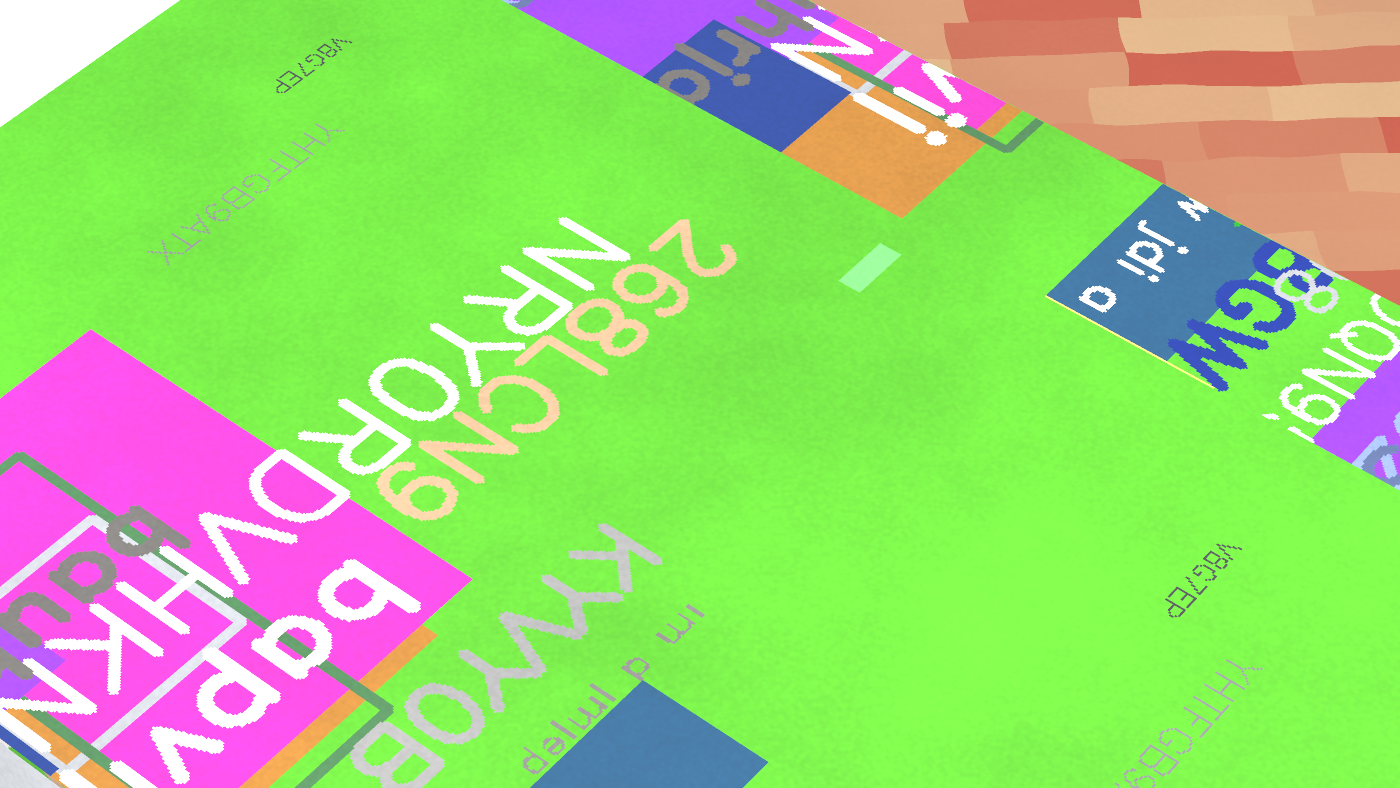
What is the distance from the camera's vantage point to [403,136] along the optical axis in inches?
18.47

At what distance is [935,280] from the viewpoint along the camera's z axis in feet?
1.470

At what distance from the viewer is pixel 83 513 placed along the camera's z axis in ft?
1.382

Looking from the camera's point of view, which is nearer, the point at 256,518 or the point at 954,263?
the point at 256,518

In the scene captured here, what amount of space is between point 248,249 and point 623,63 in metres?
0.064

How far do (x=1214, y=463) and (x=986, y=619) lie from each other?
4.0 cm

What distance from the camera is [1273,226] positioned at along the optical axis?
1.623ft

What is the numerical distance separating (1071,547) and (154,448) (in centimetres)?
12.0

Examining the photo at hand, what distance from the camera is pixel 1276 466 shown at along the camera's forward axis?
0.424 meters

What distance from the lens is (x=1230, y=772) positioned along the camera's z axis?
391 mm

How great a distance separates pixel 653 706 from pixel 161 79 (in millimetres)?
137

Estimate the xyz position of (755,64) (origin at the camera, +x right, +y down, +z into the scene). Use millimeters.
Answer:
(8, -48, 479)

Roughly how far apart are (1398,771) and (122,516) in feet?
0.536

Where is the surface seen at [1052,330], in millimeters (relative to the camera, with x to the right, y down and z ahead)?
(48, -9, 441)

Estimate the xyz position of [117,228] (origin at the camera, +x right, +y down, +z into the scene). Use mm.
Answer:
(-81, -23, 457)

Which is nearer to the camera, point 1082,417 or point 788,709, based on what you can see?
point 788,709

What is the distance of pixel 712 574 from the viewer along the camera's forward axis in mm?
413

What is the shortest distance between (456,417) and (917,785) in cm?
8.4

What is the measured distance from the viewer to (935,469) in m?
0.425

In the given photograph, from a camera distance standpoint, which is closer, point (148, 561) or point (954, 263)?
point (148, 561)

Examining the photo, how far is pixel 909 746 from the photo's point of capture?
1.293 ft
